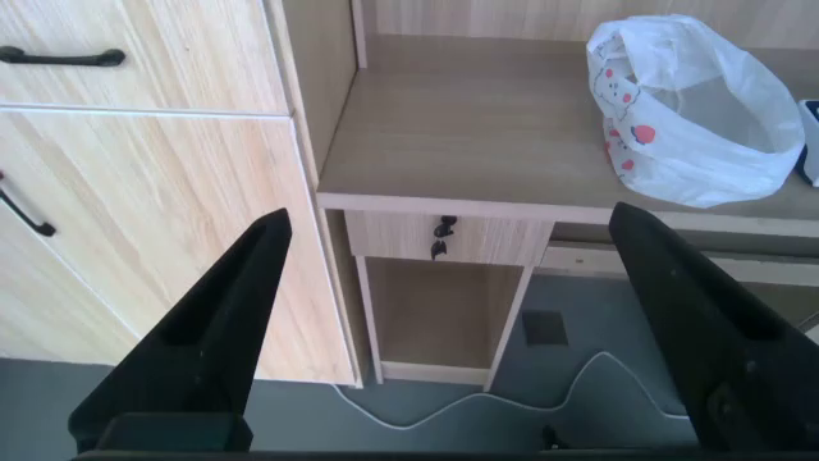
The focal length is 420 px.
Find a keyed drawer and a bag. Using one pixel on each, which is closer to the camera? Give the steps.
Keyed drawer: at (490, 241), depth ≈ 59.8 cm
Bag: at (704, 132), depth ≈ 47.5 cm
Depths: 47.5 < 59.8
Closer to the camera: bag
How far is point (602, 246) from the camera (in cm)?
60.4
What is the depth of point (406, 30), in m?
0.795
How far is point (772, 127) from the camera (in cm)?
53.2
